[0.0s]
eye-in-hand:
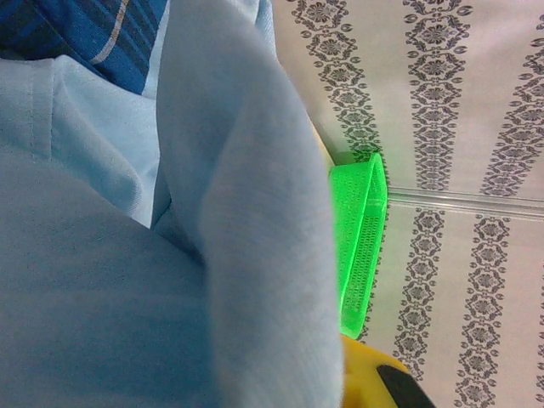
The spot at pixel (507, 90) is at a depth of 46.1 cm.
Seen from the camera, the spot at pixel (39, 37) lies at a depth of 14.8 cm.
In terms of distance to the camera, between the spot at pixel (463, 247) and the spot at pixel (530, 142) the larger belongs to the spot at pixel (463, 247).
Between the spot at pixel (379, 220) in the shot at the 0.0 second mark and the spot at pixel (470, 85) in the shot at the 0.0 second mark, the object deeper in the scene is the spot at pixel (379, 220) in the shot at the 0.0 second mark.
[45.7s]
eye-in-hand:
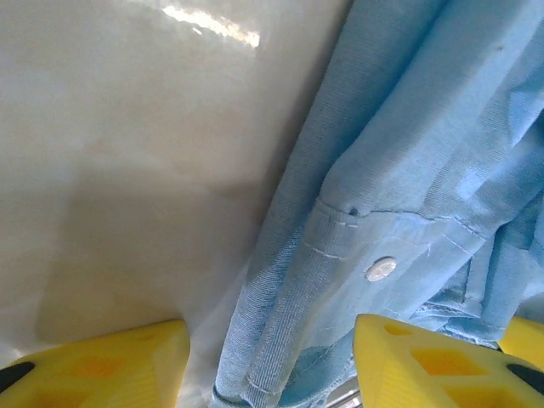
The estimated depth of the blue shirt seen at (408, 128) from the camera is 6.4 cm.
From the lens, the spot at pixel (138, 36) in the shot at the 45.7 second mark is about 4.6 cm away.
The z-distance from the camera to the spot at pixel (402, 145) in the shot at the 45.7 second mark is 6.5 cm.
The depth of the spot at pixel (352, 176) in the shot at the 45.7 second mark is 6.8 cm.
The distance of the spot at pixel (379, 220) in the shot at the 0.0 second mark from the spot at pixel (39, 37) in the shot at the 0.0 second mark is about 81.4 cm.
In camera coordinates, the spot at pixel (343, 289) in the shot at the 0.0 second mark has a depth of 58.8 cm.
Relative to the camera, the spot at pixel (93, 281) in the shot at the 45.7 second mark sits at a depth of 6.4 cm.
